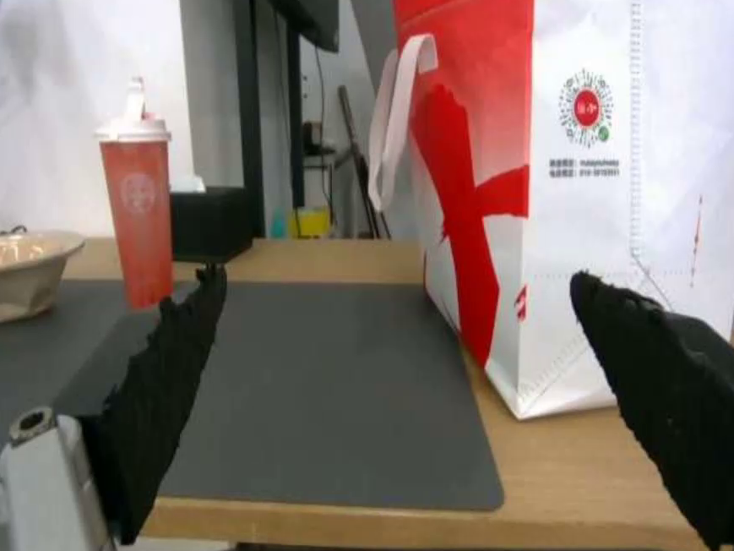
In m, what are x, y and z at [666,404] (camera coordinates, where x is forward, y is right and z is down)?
(0.090, 0.066, 0.021)

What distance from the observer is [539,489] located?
297 mm

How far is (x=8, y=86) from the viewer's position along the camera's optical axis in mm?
918

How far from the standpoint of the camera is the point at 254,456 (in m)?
0.32

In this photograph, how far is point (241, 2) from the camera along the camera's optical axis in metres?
0.96

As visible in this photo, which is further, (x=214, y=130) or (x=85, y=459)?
(x=214, y=130)

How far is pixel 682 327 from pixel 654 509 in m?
0.25

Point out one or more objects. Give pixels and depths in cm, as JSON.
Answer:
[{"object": "shallow beige pulp bowl", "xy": [7, 274], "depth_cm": 49.0}, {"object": "white dome lid", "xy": [133, 130], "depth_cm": 49.3}, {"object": "red-and-white takeout bag", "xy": [599, 188], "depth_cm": 33.5}]

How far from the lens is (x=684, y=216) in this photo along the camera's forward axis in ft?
1.14

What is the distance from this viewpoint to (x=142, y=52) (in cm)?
88.6

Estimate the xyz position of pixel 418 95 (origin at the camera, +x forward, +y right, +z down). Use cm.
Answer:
(40.5, 5.0, -13.3)

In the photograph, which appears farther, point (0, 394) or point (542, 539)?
point (0, 394)

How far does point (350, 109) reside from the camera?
2.99 meters

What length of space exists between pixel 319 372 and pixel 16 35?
0.99m

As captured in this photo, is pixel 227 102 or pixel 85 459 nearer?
pixel 85 459

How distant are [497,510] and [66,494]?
279 mm

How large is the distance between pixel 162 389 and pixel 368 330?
42.5 centimetres

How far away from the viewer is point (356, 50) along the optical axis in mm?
2932
